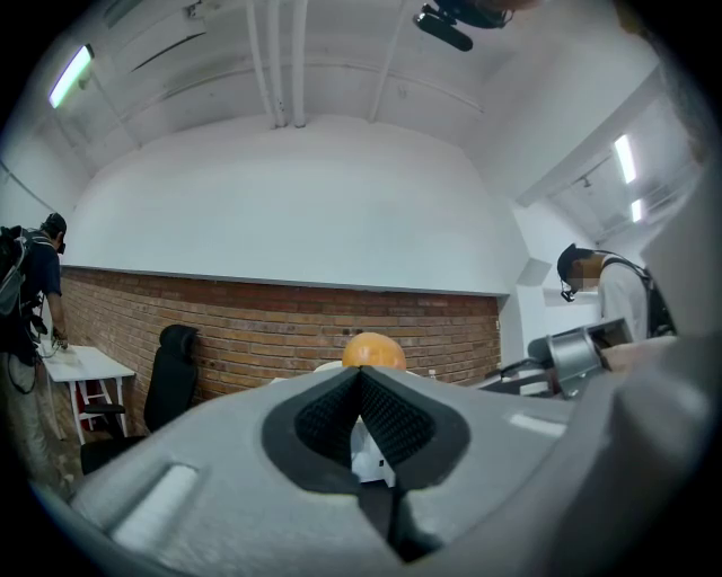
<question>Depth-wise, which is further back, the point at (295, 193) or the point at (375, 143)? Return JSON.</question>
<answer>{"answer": "point at (375, 143)"}</answer>
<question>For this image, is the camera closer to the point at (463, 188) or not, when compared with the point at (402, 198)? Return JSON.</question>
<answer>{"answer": false}</answer>
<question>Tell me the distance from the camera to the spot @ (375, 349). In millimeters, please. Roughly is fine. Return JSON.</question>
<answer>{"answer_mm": 167}</answer>
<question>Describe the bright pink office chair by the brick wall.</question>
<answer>The office chair by the brick wall is black, not pink.</answer>
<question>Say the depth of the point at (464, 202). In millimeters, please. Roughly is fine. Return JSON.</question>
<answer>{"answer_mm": 1155}</answer>
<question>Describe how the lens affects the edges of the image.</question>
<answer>The wide fisheye lens bends straight lines and leaves the corners dark.</answer>
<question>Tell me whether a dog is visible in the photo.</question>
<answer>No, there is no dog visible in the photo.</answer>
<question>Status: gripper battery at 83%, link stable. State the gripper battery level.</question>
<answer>83%</answer>
